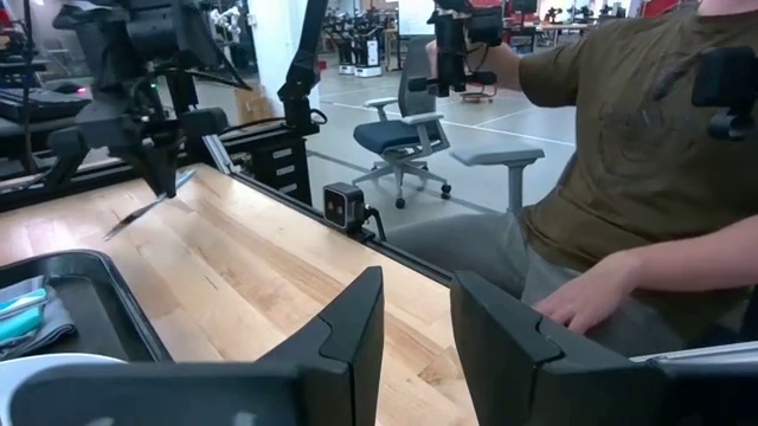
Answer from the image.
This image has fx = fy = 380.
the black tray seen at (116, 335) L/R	left
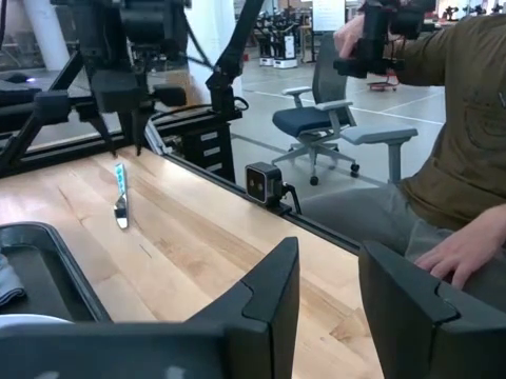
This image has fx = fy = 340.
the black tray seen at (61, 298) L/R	left
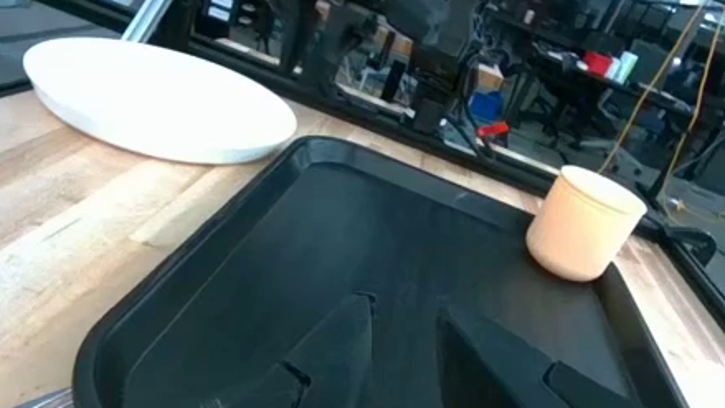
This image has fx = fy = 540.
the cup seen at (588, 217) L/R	right
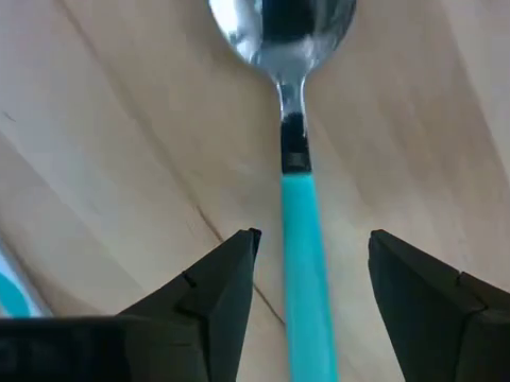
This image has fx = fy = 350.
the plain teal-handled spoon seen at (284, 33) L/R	left
